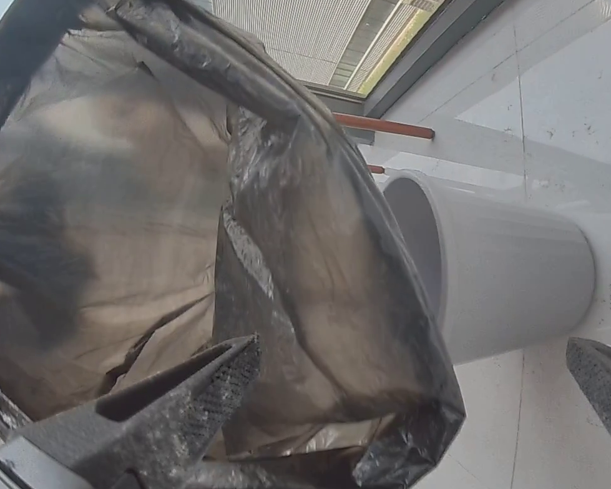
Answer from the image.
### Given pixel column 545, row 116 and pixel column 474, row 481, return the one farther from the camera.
I think pixel column 474, row 481.

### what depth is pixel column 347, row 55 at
Roughly 90 cm.

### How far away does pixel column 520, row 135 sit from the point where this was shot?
41 cm or so.

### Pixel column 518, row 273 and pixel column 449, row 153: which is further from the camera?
Pixel column 449, row 153 is the more distant one.

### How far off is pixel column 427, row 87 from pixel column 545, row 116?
It comes to 45 cm.

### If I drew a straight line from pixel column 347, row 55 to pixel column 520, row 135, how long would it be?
~68 cm

